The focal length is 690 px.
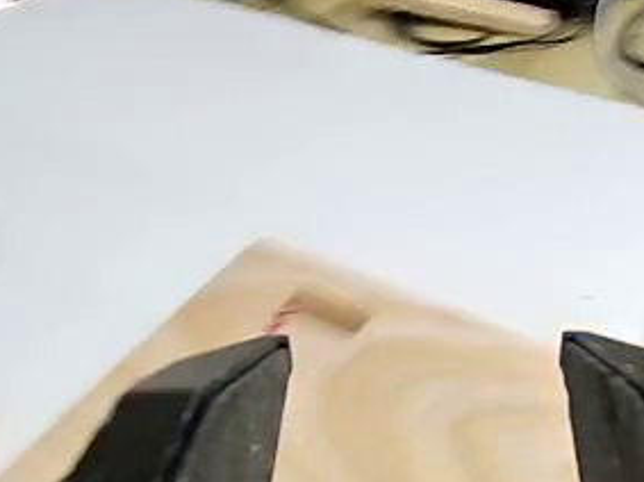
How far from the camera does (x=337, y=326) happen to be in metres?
0.286

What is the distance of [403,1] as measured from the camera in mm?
532

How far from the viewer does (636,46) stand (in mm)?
459

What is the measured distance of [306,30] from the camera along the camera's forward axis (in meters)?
0.521

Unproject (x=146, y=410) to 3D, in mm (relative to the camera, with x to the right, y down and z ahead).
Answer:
(-18, 18, 73)

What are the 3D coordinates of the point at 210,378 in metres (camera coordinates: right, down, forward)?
(-0.012, 0.016, 0.079)

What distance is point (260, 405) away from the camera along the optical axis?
88 mm

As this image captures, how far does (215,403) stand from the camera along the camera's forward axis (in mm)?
75

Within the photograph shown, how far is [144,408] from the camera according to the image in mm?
74

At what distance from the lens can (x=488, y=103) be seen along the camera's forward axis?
422mm

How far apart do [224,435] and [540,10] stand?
1.625ft

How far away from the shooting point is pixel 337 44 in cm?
50.0

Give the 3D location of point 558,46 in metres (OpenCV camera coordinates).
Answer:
(0.164, -0.134, 0.474)
